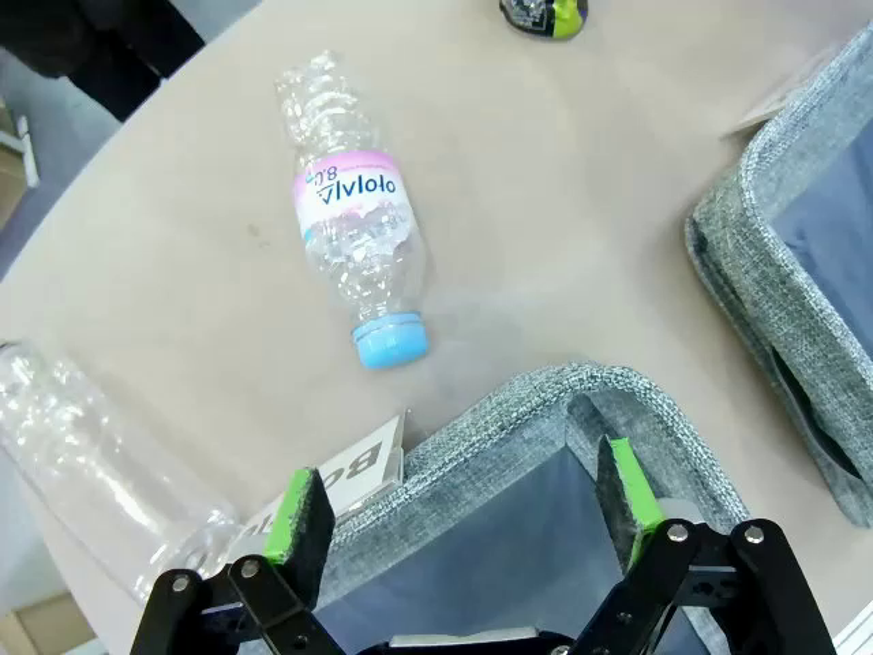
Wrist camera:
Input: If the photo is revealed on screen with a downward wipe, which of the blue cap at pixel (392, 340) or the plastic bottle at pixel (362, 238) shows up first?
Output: The plastic bottle
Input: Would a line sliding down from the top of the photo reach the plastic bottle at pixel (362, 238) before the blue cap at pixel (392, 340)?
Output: Yes
